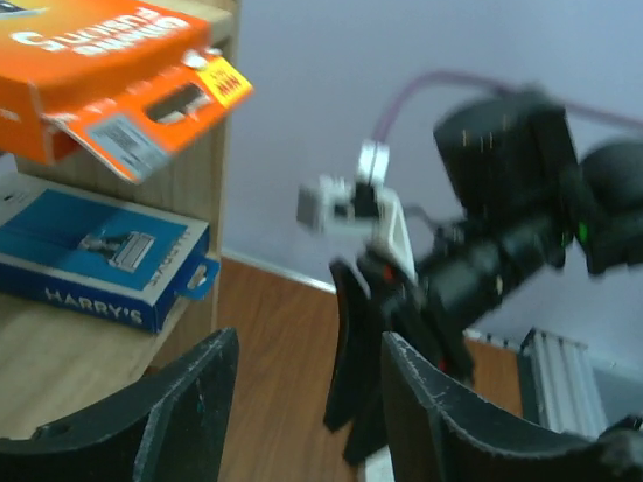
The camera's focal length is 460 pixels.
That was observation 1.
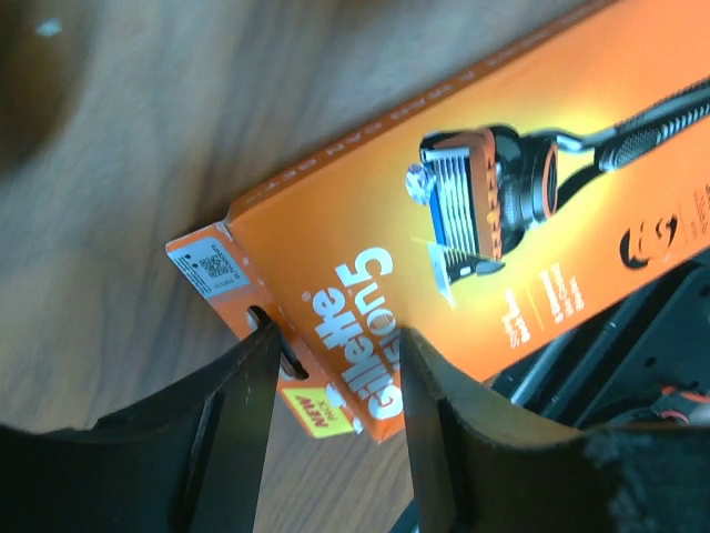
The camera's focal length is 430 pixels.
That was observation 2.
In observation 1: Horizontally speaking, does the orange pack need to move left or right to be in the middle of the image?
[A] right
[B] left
[A]
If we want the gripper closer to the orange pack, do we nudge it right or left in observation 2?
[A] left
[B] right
[B]
